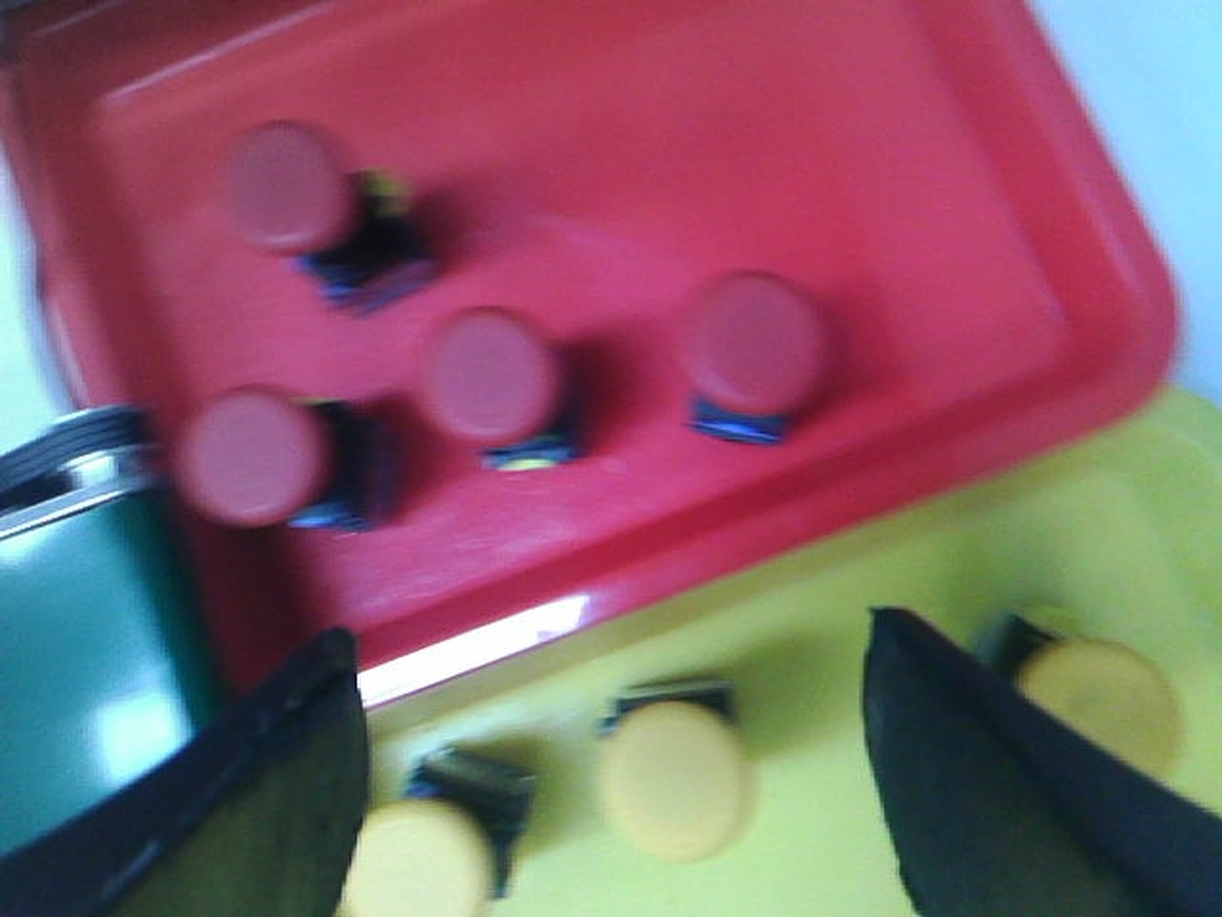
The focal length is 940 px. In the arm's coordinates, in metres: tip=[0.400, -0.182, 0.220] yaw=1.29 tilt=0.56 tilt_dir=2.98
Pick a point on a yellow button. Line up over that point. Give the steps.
Yellow button: at (673, 768)
Going straight down, the gripper lands at: (672, 647)
Gap right in the image ~ 0.001 m
Gap up in the image ~ -0.027 m
Image right, in the arm's axes = (cos(yaw), sin(yaw)) = (cos(1.29), sin(1.29)) = (0.277, 0.961)
Image up, in the arm's axes = (-sin(yaw), cos(yaw)) = (-0.961, 0.277)
Move = gap right * image right + gap up * image up = 0.001 * (0.277, 0.961) + (-0.027) * (-0.961, 0.277) = (0.026, -0.007) m
Goal = tip + move = (0.400, -0.182) + (0.026, -0.007) = (0.426, -0.189) m
Distance to move = sqrt(0.026**2 + (-0.007)**2) = 0.027 m
Lined up before the move (within 0.02 m)? 0.027 >= 0.02, so no
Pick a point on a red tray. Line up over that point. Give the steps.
Red tray: at (892, 153)
Going straight down, the gripper lands at: (672, 647)
Gap right in the image ~ 0.081 m
Gap up in the image ~ 0.163 m
Image right, in the arm's axes = (cos(yaw), sin(yaw)) = (cos(1.29), sin(1.29)) = (0.277, 0.961)
Image up, in the arm's axes = (-sin(yaw), cos(yaw)) = (-0.961, 0.277)
Move = gap right * image right + gap up * image up = 0.081 * (0.277, 0.961) + 0.163 * (-0.961, 0.277) = (-0.134, 0.123) m
Goal = tip + move = (0.400, -0.182) + (-0.134, 0.123) = (0.266, -0.059) m
Distance to move = sqrt((-0.134)**2 + 0.123**2) = 0.182 m
Lined up before the move (within 0.02 m)? 0.182 >= 0.02, so no
